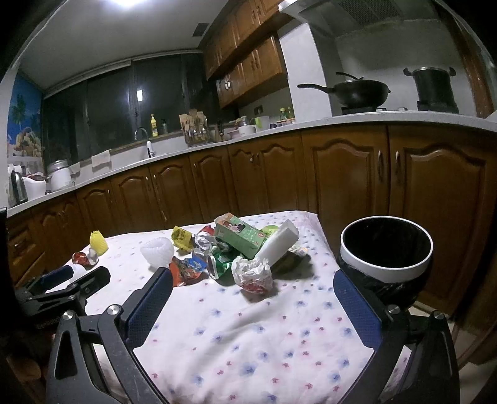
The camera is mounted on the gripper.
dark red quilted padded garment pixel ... No dark red quilted padded garment visible.
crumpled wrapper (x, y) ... (253, 275)
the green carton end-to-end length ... 9.3 centimeters.
